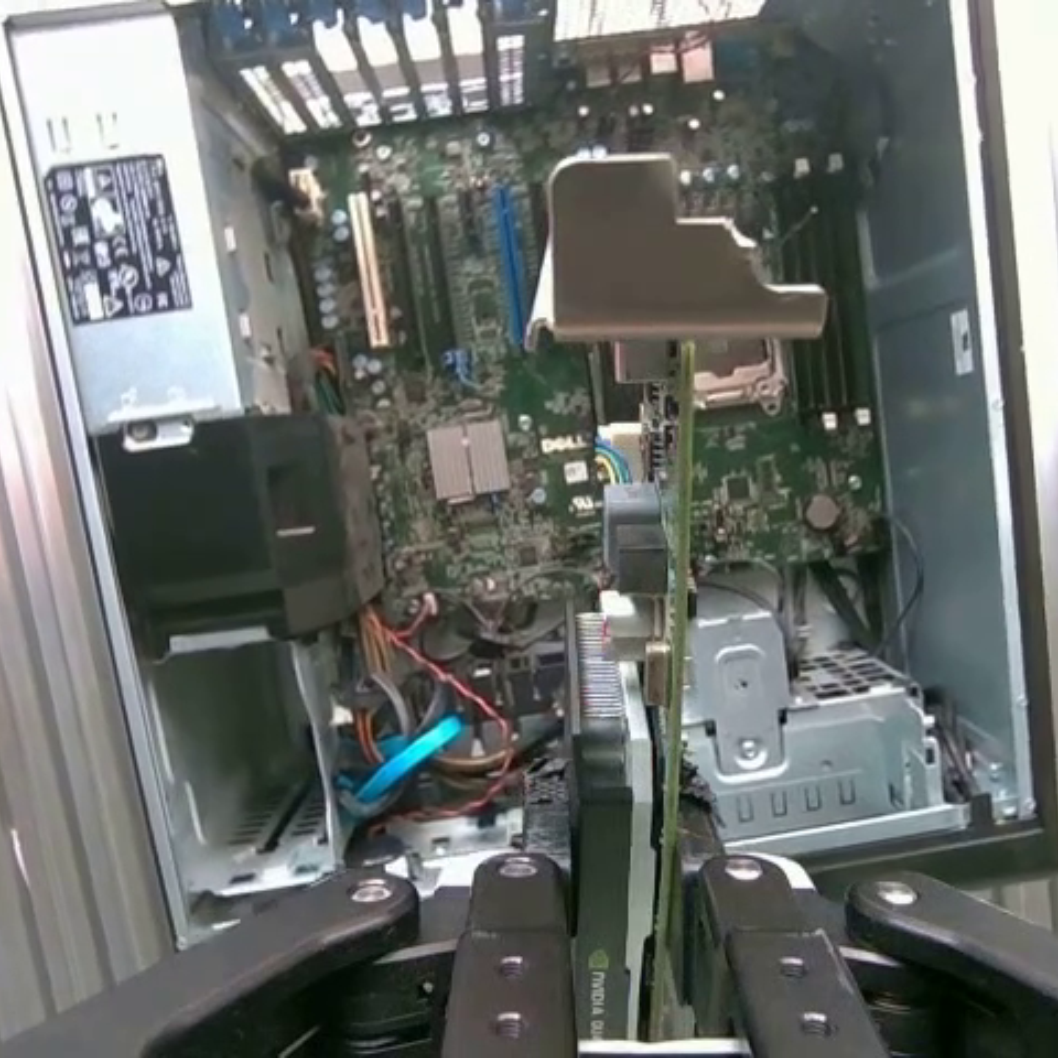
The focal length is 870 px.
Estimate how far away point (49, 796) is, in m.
0.549
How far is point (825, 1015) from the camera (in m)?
0.075
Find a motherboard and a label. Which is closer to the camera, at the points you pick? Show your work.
Motherboard: at (483, 428), depth ≈ 51.3 cm
Label: at (113, 208), depth ≈ 35.7 cm
Comparison: 35.7 < 51.3
Closer: label
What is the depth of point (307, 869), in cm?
41.8
